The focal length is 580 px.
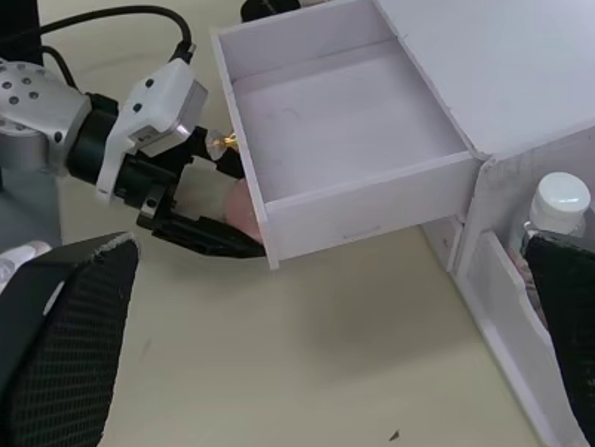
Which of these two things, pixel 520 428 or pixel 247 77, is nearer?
pixel 520 428

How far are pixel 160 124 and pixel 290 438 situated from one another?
0.18m

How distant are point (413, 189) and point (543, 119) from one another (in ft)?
0.23

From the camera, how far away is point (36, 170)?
1.166 feet

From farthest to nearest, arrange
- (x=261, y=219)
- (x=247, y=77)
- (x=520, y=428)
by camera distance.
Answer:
(x=247, y=77) > (x=520, y=428) > (x=261, y=219)

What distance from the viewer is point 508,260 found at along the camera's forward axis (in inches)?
11.94

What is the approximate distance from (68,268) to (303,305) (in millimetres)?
293

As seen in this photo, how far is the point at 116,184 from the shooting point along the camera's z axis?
1.130ft

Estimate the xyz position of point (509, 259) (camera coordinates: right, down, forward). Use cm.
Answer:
(10.9, 1.8, 30.3)

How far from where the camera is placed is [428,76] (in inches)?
11.87

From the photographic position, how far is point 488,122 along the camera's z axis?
279 mm

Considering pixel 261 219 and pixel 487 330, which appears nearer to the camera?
pixel 261 219

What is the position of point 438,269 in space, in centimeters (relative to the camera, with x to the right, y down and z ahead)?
(8.8, 2.8, 37.2)

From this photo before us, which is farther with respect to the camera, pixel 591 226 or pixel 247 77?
pixel 247 77

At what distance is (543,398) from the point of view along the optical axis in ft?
0.98

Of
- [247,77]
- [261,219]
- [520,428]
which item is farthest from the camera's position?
[247,77]

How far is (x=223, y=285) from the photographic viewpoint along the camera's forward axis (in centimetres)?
37.3

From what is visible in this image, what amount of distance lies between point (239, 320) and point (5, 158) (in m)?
0.17

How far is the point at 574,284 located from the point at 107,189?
0.985 ft

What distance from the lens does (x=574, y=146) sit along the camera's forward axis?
278 mm

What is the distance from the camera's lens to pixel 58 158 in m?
0.35

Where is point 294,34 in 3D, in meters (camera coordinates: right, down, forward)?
(-0.002, -0.117, 0.358)
